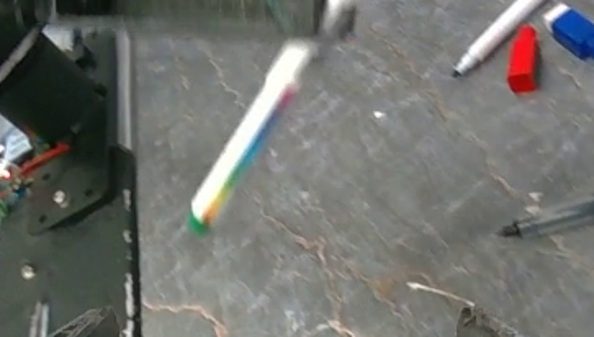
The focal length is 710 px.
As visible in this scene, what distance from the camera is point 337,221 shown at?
353mm

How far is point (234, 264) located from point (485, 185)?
135mm

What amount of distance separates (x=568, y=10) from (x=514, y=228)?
11.6cm

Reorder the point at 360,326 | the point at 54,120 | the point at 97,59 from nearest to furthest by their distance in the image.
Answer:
the point at 360,326 → the point at 54,120 → the point at 97,59

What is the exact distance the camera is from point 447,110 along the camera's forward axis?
14.20 inches

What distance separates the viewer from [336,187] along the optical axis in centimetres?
36.9

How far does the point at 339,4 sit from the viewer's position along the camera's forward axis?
17.3cm

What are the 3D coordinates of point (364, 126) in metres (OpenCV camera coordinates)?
(0.036, -0.021, 0.385)

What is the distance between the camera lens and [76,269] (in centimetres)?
43.2

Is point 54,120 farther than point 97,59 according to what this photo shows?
No

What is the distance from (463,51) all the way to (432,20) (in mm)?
36

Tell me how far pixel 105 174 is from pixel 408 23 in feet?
0.70

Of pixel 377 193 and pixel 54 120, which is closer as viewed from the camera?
pixel 377 193

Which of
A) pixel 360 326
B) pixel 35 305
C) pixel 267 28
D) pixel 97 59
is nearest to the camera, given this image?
pixel 267 28

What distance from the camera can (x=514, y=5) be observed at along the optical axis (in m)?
0.37

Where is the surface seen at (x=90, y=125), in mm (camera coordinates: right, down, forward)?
(-146, -30, 504)

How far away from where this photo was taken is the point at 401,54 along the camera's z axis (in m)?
0.40

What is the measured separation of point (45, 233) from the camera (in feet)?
1.53

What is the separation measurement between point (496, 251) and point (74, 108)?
32.2 cm

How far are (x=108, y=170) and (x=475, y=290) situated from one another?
0.27 metres

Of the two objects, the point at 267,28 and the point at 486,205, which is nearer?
the point at 267,28

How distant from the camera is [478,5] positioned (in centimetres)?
39.5

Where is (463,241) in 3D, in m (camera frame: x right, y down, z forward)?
(0.073, 0.033, 0.310)
